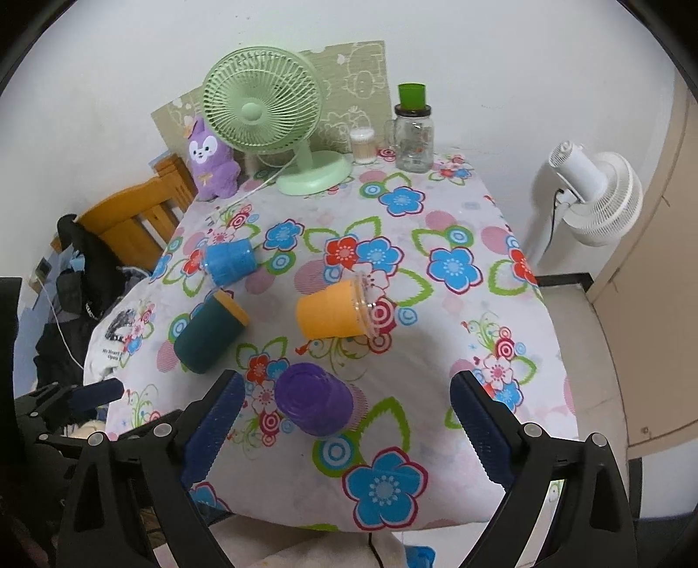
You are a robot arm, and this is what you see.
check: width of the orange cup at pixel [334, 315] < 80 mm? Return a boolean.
true
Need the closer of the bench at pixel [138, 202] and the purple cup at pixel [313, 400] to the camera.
purple cup
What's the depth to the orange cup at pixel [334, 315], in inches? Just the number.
11.3
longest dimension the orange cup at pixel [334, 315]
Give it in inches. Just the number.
3.3
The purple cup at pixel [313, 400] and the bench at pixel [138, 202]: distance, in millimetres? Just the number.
850
